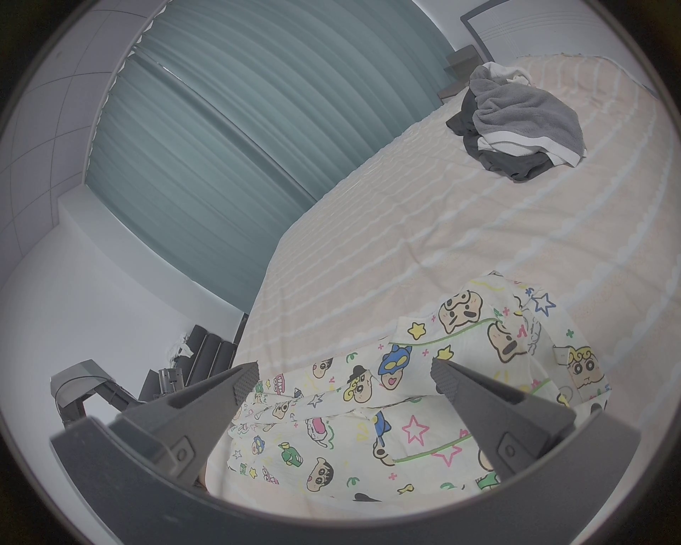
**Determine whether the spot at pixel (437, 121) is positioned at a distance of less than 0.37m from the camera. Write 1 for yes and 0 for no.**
0

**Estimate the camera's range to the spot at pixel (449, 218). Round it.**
0.29m.

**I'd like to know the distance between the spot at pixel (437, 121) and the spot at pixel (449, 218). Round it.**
0.72m.

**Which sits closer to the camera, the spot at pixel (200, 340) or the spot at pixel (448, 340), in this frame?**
The spot at pixel (448, 340).

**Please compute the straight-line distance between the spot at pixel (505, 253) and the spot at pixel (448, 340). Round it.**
0.14m.

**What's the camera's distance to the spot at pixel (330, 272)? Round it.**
0.48m.

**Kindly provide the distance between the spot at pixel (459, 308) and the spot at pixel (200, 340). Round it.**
2.23m.

